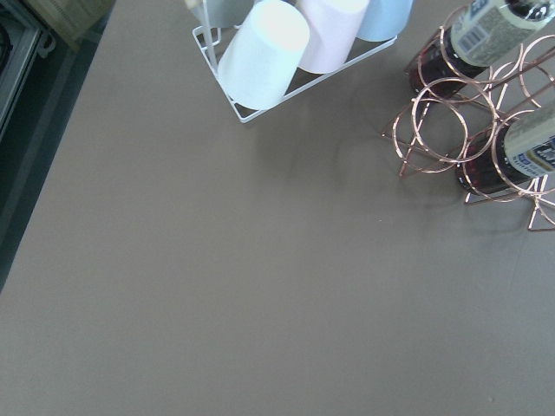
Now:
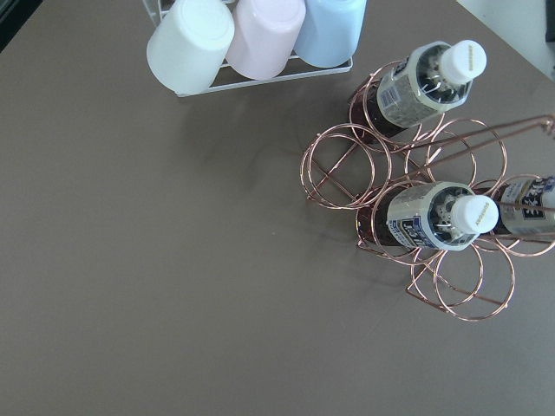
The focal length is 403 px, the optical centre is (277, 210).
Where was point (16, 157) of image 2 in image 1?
[178, 222]
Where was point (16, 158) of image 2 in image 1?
[179, 223]
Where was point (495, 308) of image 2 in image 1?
out of view
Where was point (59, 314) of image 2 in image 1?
[275, 357]
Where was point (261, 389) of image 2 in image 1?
[496, 355]
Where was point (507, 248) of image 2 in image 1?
out of view
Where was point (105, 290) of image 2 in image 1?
[309, 316]
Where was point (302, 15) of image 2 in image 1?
out of view
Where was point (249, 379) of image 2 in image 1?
[480, 349]
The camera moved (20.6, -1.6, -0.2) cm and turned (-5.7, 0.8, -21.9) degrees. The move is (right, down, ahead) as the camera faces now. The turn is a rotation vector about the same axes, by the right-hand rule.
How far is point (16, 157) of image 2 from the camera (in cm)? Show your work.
Match in image 1: (178, 222)
Lens distortion: small
Without the rotation = (178, 222) rotated by (5.7, -0.8, 21.9) degrees = (182, 143)
Disparity in x = 182 − 16 = 166 px
Pixels from centre = 182 − 277 = -95 px
Depth = (focal length × move right − pixels from centre × move ahead) ÷ disparity = (403 × 20.6 − (-95) × (-0.2)) ÷ 166 = (8301.8 − 19) ÷ 166 = 8282.8 ÷ 166 = 49.9 cm
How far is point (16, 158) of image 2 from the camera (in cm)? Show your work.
Match in image 1: (179, 223)
Lens distortion: small
Without the rotation = (179, 223) rotated by (5.7, -0.8, 21.9) degrees = (182, 145)
Disparity in x = 182 − 16 = 166 px
Pixels from centre = 182 − 277 = -95 px
Depth = (focal length × move right − pixels from centre × move ahead) ÷ disparity = (403 × 20.6 − (-95) × (-0.2)) ÷ 166 = (8301.8 − 19) ÷ 166 = 8282.8 ÷ 166 = 49.9 cm
